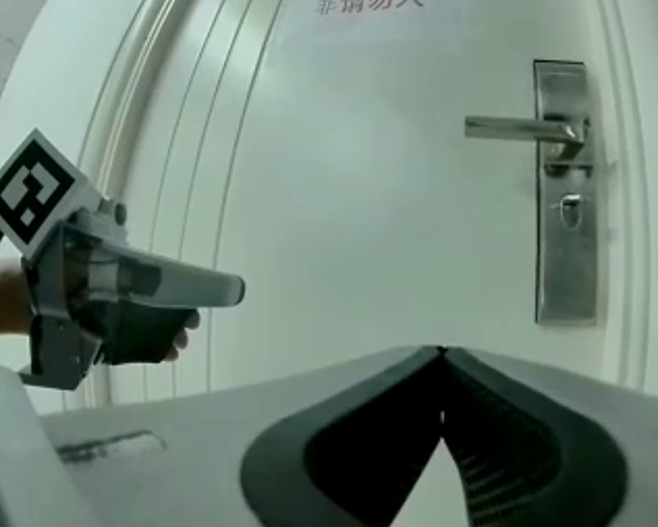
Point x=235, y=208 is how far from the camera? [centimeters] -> I'd estimate 47.1cm.
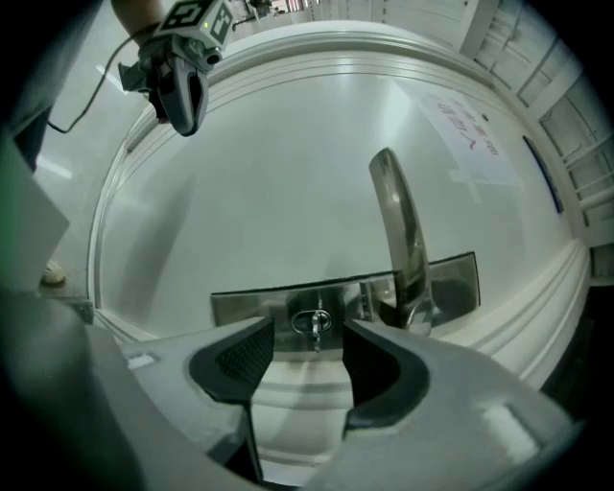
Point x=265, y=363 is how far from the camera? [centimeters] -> I'd estimate 9.4cm.
